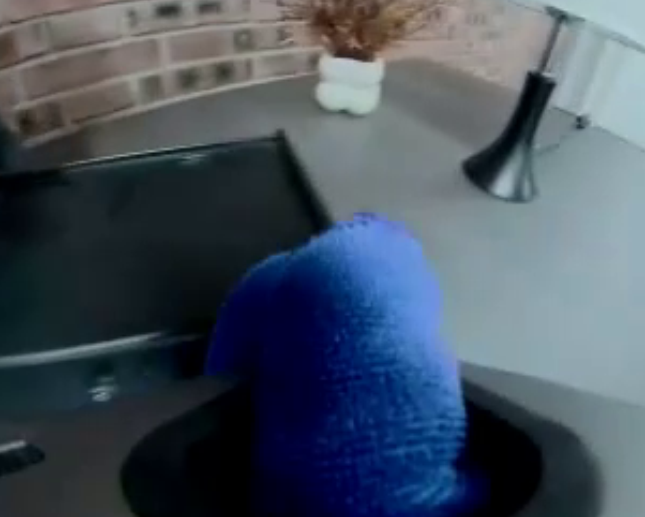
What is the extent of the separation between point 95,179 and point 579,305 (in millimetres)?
377

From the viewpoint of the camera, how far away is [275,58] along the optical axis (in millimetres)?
607

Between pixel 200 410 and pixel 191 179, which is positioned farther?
pixel 191 179

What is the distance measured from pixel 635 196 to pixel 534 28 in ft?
5.56

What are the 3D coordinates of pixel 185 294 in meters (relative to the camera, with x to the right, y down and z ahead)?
(-0.060, 0.017, 0.139)

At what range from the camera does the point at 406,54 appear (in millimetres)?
842

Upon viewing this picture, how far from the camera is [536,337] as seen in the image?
21.0cm

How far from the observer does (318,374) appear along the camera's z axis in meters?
0.08

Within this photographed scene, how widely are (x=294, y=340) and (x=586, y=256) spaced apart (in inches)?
12.91

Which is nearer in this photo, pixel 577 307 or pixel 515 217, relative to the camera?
pixel 577 307

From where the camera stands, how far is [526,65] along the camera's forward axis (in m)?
1.50

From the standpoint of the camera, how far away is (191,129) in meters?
0.38

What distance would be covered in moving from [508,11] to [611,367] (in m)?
1.58

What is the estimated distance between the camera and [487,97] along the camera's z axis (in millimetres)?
569

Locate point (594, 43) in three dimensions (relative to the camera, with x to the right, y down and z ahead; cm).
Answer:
(246.8, -185.7, 189.8)

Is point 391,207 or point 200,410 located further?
point 391,207

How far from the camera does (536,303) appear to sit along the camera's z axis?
0.757 ft

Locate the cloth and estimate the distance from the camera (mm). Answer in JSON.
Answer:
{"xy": [350, 385], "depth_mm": 75}
